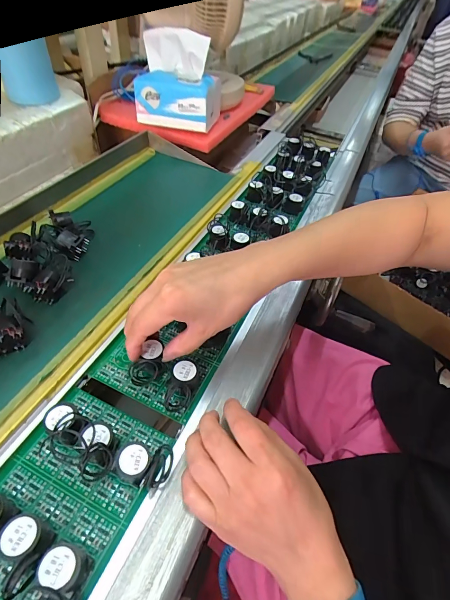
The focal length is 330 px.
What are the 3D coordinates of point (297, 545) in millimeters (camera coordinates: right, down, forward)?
(48, 163, 220)

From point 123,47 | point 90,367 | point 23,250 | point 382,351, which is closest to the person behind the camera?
point 90,367

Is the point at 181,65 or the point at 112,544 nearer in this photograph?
the point at 112,544

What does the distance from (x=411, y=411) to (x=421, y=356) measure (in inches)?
6.08

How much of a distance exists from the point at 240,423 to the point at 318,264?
15.3 cm

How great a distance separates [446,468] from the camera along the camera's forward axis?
25.4 cm

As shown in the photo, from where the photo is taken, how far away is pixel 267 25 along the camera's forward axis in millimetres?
1158

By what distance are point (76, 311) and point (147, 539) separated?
23.2cm

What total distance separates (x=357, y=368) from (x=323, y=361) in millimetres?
53

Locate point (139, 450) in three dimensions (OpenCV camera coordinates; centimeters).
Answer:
(-6.4, 11.2, 24.7)

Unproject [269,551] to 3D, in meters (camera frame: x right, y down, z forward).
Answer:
(0.030, 0.167, 0.220)

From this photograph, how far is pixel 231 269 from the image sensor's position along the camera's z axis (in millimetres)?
264

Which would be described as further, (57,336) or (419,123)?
(419,123)

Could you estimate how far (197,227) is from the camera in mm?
439

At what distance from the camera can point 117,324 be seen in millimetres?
340

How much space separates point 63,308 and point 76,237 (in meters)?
0.089

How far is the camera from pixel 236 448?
0.757 feet

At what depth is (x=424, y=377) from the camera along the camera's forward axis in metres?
0.510

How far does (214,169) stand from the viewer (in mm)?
570

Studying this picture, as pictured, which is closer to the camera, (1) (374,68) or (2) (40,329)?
(2) (40,329)

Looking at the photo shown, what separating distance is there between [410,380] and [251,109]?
0.680 metres

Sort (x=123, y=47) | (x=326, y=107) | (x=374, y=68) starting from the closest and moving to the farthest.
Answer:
(x=123, y=47) → (x=326, y=107) → (x=374, y=68)

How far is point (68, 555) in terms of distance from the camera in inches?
7.99
